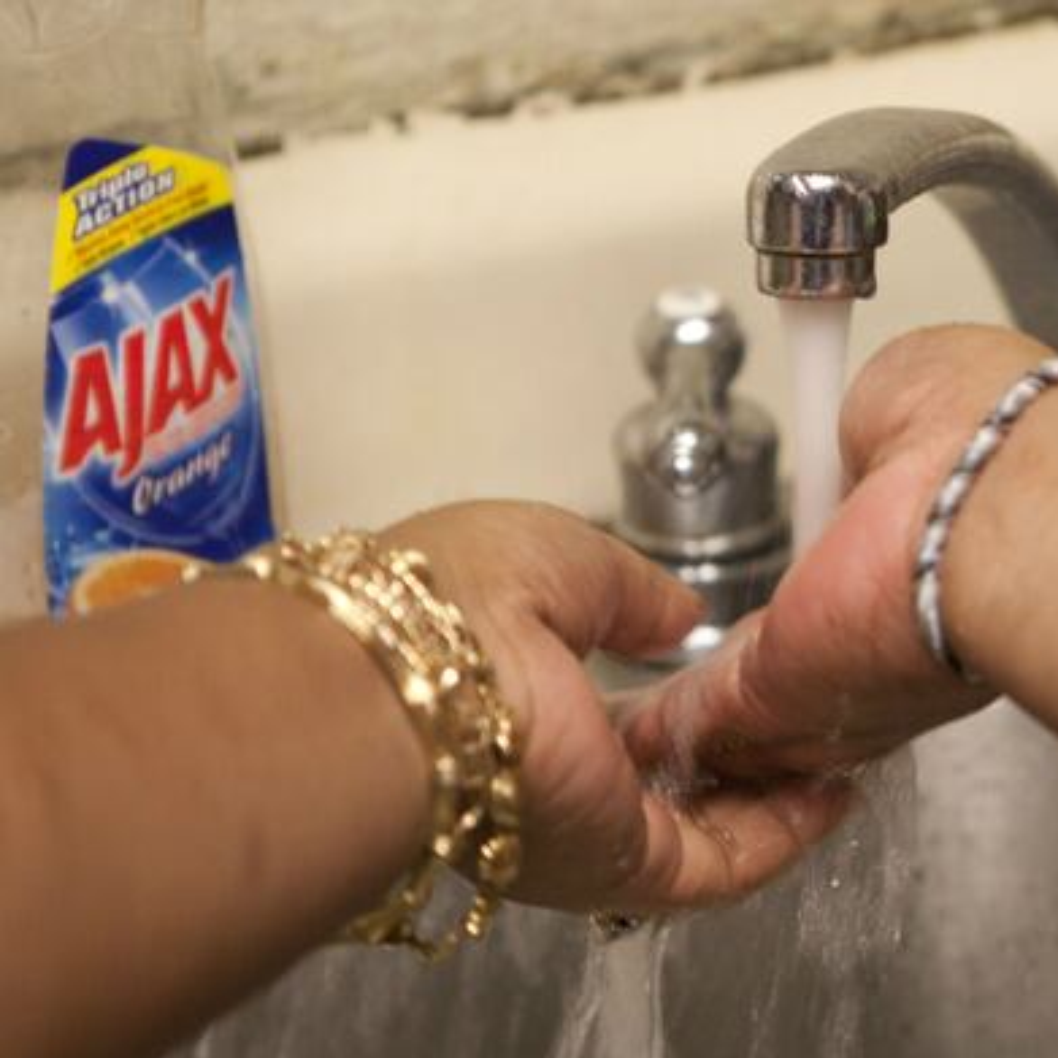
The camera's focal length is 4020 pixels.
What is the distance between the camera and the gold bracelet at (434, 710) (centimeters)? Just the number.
70.5
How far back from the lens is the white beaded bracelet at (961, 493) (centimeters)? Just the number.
73.7
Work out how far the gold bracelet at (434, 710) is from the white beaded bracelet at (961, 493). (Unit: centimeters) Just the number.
10.6
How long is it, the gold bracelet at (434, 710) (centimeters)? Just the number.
7.4
